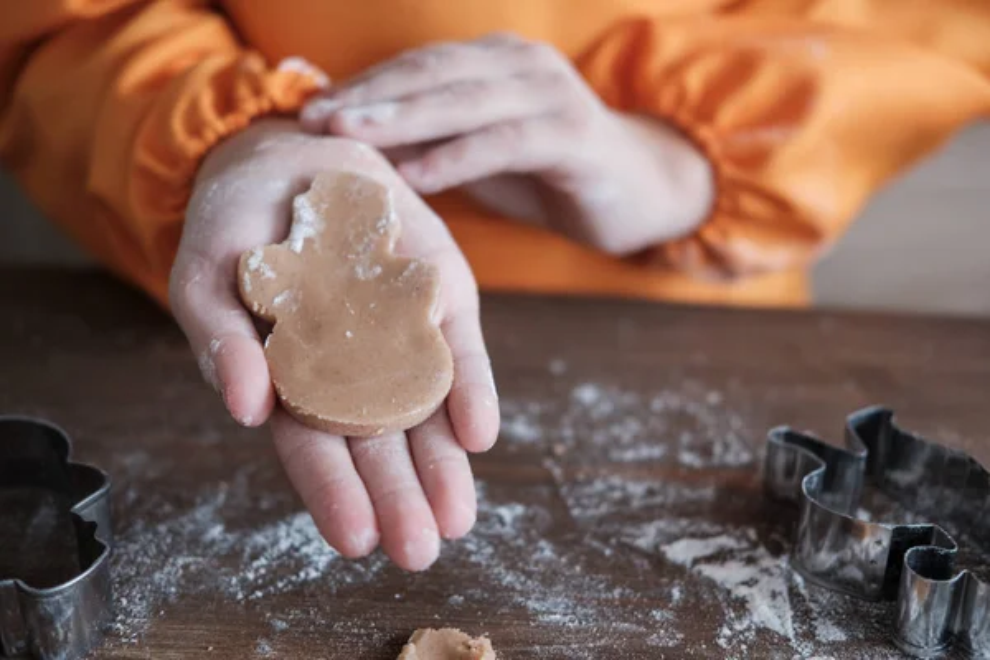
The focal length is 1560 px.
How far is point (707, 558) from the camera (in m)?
0.485
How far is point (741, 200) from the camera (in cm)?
60.0
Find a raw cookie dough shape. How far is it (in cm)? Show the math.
Location: (350, 314)
Opposite edges: (314, 182), (380, 433)
Size in pixels = sqrt((380 - 314)^2 + (433 - 182)^2) = 260 px
Physical size ≈ 7.8 cm
Distance = focal length * physical size / size in pixels = 1560 * 7.8 / 260 = 46.8 cm
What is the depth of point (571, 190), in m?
0.565
